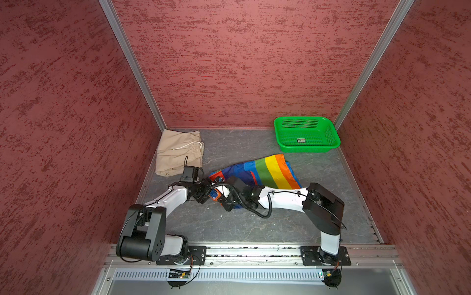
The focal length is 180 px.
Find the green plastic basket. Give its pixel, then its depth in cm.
(316, 135), 121.2 cm
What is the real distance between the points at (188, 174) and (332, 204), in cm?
53.2
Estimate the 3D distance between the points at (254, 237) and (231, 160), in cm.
43.9
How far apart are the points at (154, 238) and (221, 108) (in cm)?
84.3
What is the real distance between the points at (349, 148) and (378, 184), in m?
0.299
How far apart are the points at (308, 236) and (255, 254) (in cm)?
25.5
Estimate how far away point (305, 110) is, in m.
1.157
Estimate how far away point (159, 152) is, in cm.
107.5
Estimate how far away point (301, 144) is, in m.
1.160
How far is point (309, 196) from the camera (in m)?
0.516
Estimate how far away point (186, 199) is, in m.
0.650
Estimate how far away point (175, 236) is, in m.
0.631
